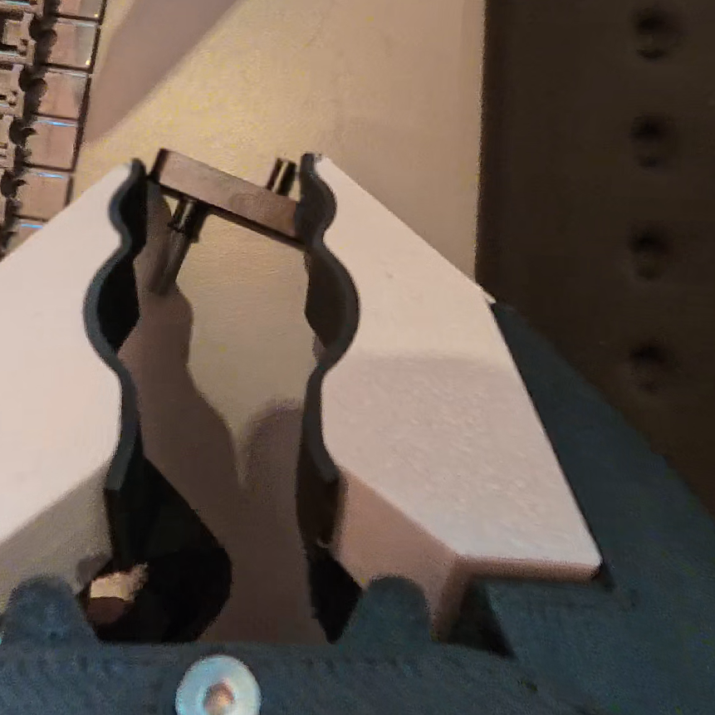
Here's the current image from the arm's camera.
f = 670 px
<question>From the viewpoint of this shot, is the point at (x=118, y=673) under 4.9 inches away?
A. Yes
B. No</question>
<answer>A.</answer>
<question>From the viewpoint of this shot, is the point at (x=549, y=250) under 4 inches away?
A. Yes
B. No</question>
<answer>B.</answer>
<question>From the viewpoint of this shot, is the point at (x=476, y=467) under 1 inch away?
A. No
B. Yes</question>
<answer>A.</answer>
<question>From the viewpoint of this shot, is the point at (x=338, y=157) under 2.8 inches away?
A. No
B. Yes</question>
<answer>A.</answer>
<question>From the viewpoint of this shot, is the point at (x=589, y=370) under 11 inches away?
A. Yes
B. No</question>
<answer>A.</answer>
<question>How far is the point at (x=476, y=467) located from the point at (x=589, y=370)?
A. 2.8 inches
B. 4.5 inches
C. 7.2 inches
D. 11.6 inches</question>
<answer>A.</answer>
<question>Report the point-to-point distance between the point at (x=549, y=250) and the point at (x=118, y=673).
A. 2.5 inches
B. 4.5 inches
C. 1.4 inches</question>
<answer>B.</answer>
